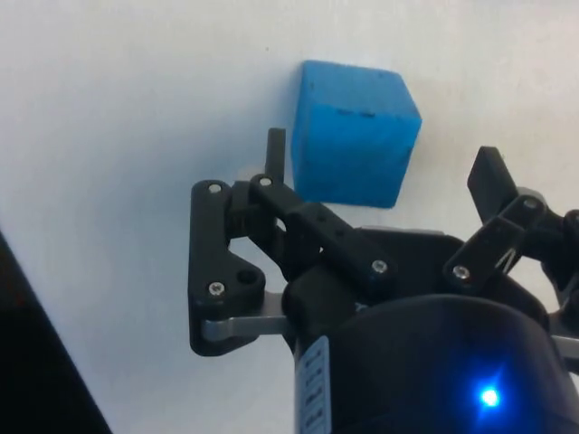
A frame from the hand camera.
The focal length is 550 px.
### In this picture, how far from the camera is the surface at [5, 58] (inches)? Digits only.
10.2

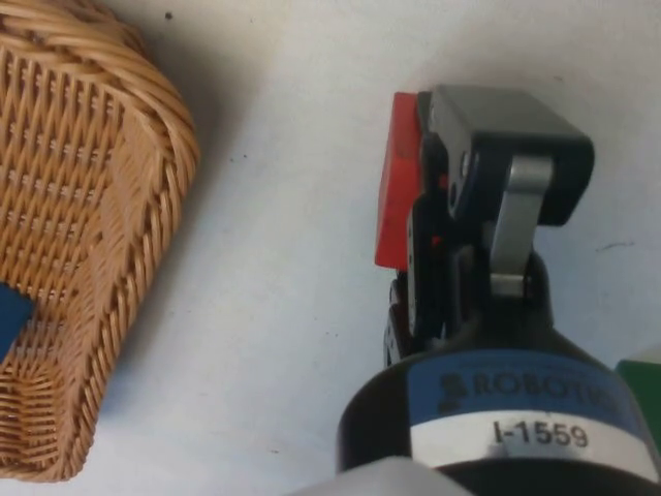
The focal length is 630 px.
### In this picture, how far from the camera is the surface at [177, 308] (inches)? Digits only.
13.4

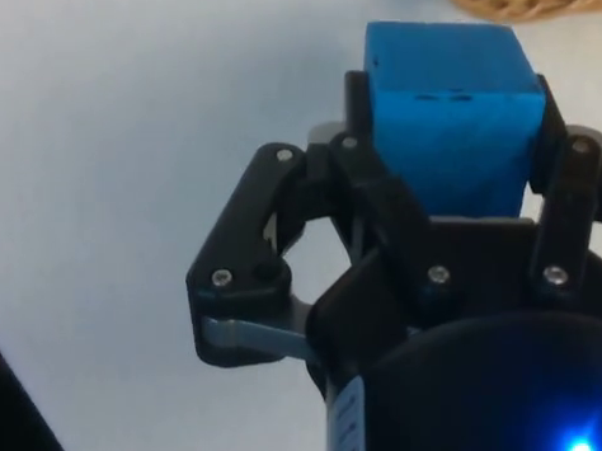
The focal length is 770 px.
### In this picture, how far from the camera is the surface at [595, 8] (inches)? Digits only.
11.4

